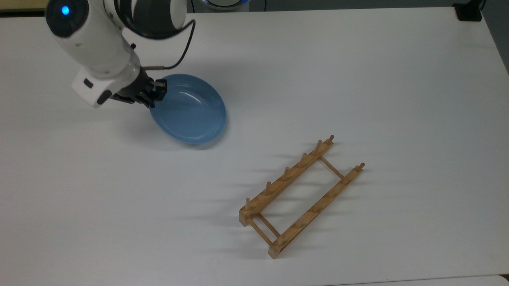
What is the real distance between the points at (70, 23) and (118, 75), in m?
0.131
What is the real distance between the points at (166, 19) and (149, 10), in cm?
2.7
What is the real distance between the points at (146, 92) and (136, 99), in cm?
3.3
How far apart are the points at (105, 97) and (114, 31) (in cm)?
13.4
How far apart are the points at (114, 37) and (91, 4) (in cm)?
6.3
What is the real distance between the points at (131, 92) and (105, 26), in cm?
18.1
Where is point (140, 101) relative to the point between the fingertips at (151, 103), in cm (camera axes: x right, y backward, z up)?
-1.2, 4.9, 0.0
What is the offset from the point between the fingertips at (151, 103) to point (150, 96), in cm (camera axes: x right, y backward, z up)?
1.2, 5.0, 1.2
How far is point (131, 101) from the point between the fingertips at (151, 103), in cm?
6.3
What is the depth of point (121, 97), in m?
0.780
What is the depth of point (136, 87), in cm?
70.0
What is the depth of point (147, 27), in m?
0.567
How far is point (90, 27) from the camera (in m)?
0.514
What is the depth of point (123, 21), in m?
0.576
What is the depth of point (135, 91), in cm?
70.9
